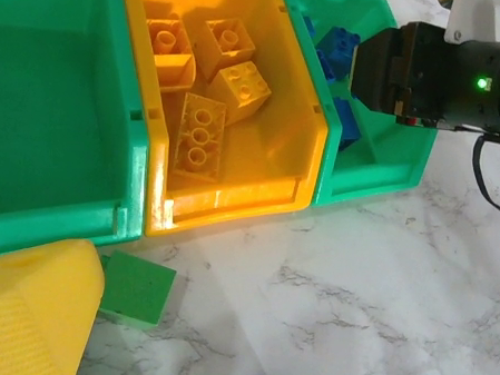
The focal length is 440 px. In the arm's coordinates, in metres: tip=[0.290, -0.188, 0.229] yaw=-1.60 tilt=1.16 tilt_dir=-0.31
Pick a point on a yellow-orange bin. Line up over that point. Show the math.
Yellow-orange bin: at (263, 157)
Where the gripper would land: (123, 346)
Offset right in the image ≈ 0.075 m
Offset up in the image ≈ 0.143 m
Image right, in the arm's axes = (cos(yaw), sin(yaw)) = (cos(-1.60), sin(-1.60)) = (-0.029, -1.000)
Image up, in the arm's axes = (-sin(yaw), cos(yaw)) = (1.000, -0.029)
Move = offset right * image right + offset up * image up = 0.075 * (-0.029, -1.000) + 0.143 * (1.000, -0.029) = (0.141, -0.079) m
Goal = tip + move = (0.290, -0.188) + (0.141, -0.079) = (0.431, -0.267) m
Distance to move = sqrt(0.141^2 + (-0.079)^2) = 0.162 m
Already lined up (within 0.02 m)? 0.162 >= 0.02, so no
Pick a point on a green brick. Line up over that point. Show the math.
Green brick: at (136, 290)
Where the gripper would land: (123, 346)
Offset right in the image ≈ -0.005 m, after correcting for the viewing angle (in raw pixels, the point is right of the landing spot)
Offset up in the image ≈ 0.025 m
Image right, in the arm's axes = (cos(yaw), sin(yaw)) = (cos(-1.60), sin(-1.60)) = (-0.029, -1.000)
Image up, in the arm's axes = (-sin(yaw), cos(yaw)) = (1.000, -0.029)
Move = offset right * image right + offset up * image up = -0.005 * (-0.029, -1.000) + 0.025 * (1.000, -0.029) = (0.025, 0.004) m
Goal = tip + move = (0.290, -0.188) + (0.025, 0.004) = (0.315, -0.184) m
Distance to move = sqrt(0.025^2 + 0.004^2) = 0.025 m
Already lined up (within 0.02 m)? 0.025 >= 0.02, so no
